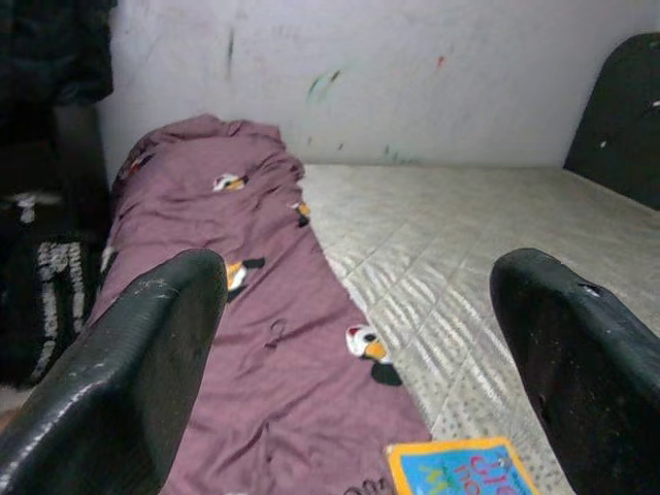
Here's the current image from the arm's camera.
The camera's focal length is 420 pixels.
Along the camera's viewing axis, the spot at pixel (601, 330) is 2.6in out.
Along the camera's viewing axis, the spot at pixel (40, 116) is 35.7in out.
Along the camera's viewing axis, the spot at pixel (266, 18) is 49.5in out.
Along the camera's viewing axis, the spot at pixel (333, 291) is 30.5in out.
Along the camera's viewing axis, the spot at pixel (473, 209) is 50.5in out.
